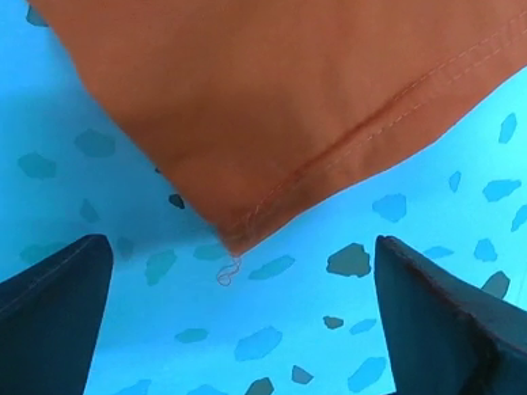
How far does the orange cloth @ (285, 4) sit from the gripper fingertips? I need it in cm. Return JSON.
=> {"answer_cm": 6.7}
